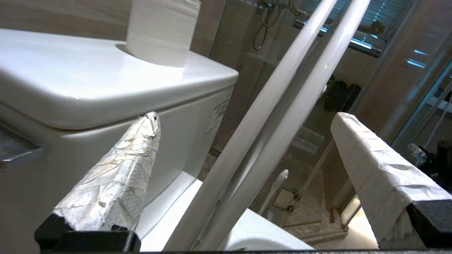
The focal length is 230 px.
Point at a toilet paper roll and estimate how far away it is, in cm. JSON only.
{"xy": [162, 22], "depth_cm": 30.4}
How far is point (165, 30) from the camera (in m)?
0.31
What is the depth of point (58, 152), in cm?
16.9
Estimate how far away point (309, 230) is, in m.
1.04
